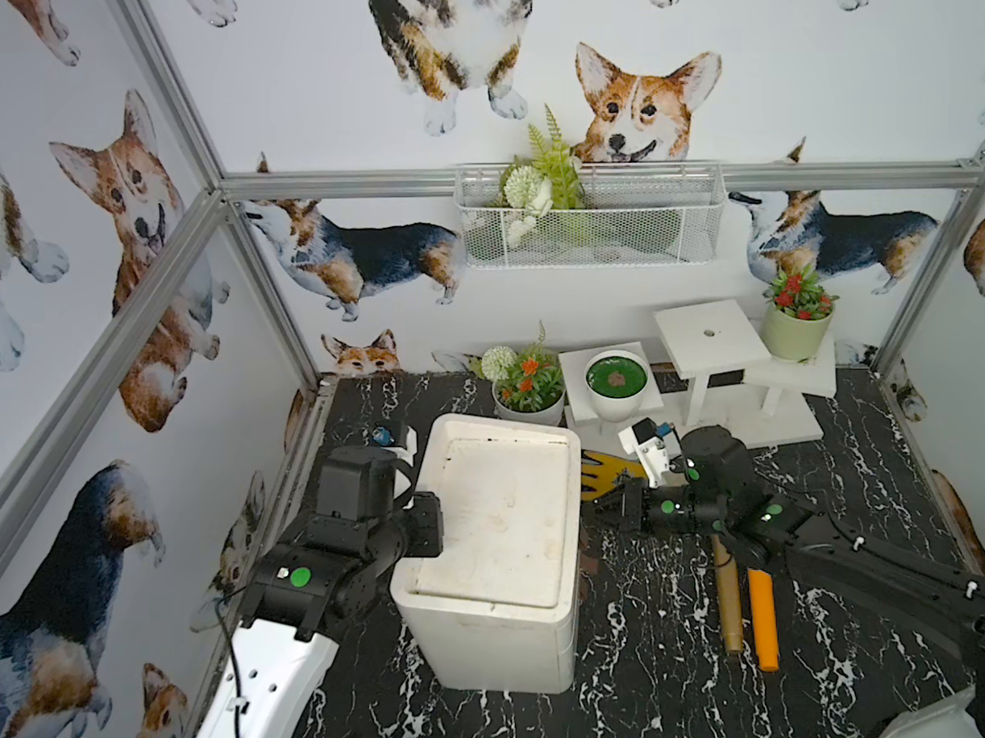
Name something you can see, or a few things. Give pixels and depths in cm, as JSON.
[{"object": "green pot red flowers", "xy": [798, 312], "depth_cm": 97.2}, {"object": "white pot orange flowers", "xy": [529, 383], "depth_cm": 97.7}]
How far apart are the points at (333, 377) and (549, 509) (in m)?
0.728
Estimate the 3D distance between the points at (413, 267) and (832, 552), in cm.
84.5
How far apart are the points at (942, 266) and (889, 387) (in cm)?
29.0
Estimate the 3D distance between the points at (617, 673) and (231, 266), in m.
0.905
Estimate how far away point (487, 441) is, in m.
0.821
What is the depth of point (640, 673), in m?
0.861
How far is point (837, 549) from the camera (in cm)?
56.3
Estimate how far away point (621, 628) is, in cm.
90.1
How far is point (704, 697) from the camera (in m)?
0.839
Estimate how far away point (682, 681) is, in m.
0.852
